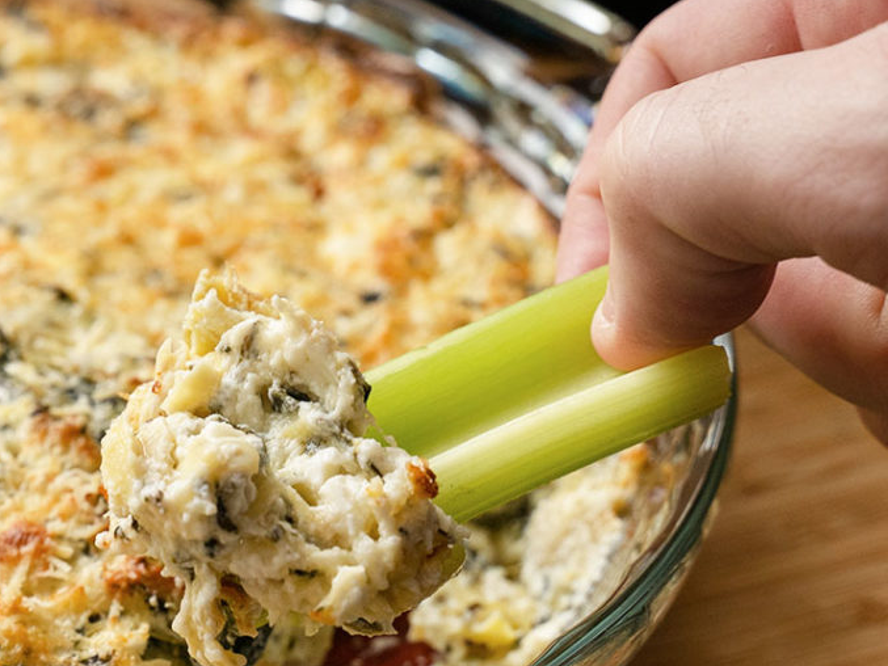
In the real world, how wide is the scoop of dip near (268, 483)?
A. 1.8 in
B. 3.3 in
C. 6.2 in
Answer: A.
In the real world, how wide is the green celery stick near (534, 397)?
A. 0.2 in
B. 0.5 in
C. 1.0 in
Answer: C.
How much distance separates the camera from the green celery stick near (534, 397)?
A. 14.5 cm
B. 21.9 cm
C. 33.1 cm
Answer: C.
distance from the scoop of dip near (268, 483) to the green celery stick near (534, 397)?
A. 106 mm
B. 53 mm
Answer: B.
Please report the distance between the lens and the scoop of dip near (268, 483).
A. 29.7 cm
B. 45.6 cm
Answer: A.
